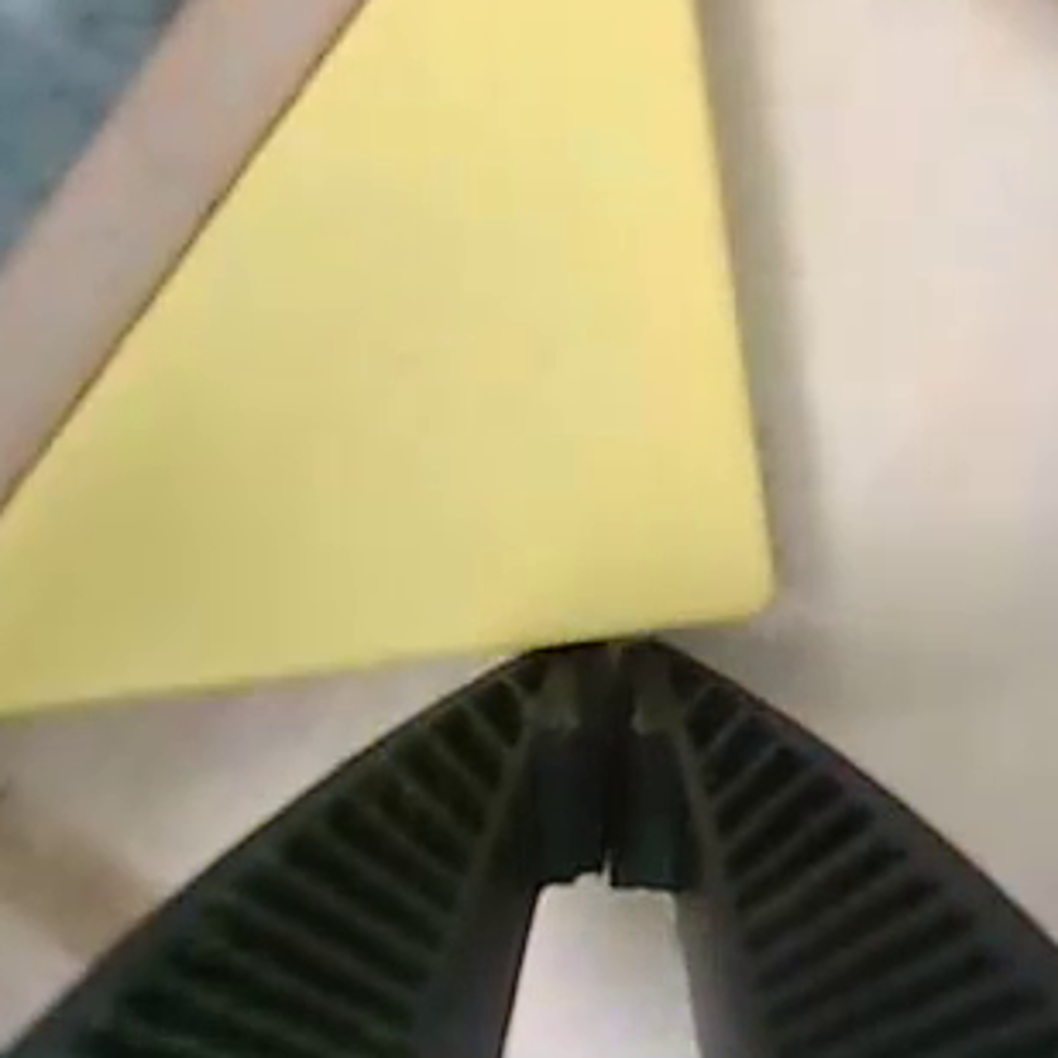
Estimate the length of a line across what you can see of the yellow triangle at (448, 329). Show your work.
Actual span ~ 4.9 cm
Edge pixels: (237, 180), (772, 560)
Span in pixels = sqrt((772 - 237)**2 + (560 - 180)**2) = 656 px
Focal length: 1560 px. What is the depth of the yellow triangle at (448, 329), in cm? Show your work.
Depth = focal length * actual span / span in pixels = 1560 * 4.9 / 656 = 11.7 cm
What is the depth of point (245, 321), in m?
0.117
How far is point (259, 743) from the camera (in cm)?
12.7
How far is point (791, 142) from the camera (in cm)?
12.0
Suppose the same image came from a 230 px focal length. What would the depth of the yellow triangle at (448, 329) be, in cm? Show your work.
Depth = focal length * actual span / span in pixels = 230 * 4.9 / 656 = 1.7 cm
